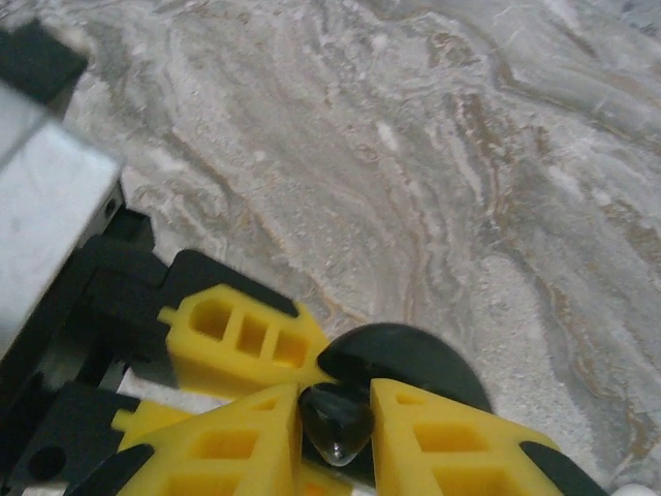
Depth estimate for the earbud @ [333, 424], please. roughly 76mm
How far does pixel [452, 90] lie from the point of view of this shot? roughly 373mm
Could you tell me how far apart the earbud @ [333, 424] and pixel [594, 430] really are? roughly 283mm
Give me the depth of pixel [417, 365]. roughly 96mm
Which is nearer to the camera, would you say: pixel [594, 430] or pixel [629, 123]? pixel [594, 430]
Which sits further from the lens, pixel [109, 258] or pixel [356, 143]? pixel [356, 143]
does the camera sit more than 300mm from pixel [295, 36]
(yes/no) yes
